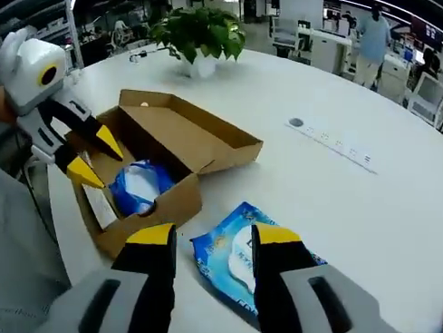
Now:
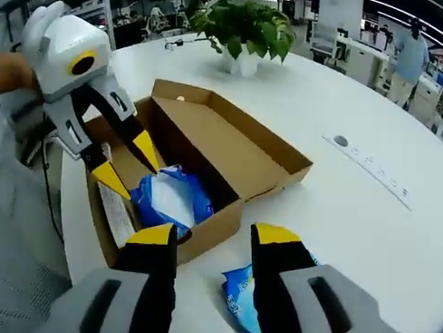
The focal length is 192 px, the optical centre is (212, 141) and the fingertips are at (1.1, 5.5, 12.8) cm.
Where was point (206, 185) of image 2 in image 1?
[172, 173]
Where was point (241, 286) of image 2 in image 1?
[208, 249]
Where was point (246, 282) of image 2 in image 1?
[212, 246]
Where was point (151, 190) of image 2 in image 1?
[125, 182]
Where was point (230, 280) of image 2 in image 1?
[197, 245]
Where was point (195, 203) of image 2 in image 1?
[160, 186]
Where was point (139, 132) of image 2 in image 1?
[98, 128]
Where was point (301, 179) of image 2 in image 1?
[255, 157]
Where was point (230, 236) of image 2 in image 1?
[197, 213]
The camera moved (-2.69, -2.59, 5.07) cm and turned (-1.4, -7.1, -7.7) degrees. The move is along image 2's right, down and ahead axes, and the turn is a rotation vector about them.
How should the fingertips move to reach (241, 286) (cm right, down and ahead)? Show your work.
Match in image 1: (208, 249)
Lens distortion: too large to triangulate
Depth ≈ 15.9 cm
Right of the camera ≈ 3.0 cm
Down from the camera ≈ 15.3 cm
Offset = (right, down, depth) − fingertips = (3.0, 15.3, 15.9) − (1.1, 5.5, 12.8) = (1.9, 9.8, 3.1) cm
Between the fingers? no
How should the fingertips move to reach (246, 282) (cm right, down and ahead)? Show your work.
Match in image 1: (212, 246)
Lens distortion: too large to triangulate
Depth ≈ 16.2 cm
Right of the camera ≈ 3.6 cm
Down from the camera ≈ 15.1 cm
Offset = (right, down, depth) − fingertips = (3.6, 15.1, 16.2) − (1.1, 5.5, 12.8) = (2.5, 9.6, 3.4) cm
Between the fingers? no
